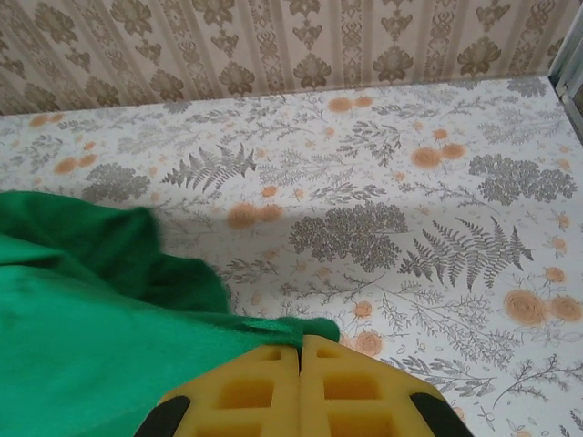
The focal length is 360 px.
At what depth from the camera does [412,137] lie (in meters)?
0.547

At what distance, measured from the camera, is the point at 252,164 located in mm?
565

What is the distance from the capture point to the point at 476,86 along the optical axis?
0.590 meters

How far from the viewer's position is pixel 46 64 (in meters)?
0.661

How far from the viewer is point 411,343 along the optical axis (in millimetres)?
384

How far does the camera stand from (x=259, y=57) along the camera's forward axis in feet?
2.045

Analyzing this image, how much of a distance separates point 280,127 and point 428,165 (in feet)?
0.815

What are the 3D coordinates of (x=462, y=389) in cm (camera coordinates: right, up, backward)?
(16.8, -17.1, -35.3)

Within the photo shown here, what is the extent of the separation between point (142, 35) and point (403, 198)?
511mm

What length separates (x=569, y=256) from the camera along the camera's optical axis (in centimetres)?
41.0

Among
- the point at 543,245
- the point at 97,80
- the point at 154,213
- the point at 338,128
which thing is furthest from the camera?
the point at 97,80

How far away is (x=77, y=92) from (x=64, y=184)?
0.227 metres

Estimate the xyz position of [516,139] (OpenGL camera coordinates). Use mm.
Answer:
(325, 115, -516)

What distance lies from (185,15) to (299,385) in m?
0.642

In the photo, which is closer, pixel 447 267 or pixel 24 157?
pixel 447 267

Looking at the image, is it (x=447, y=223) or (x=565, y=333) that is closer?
(x=565, y=333)

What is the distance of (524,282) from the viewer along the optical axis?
0.401 meters

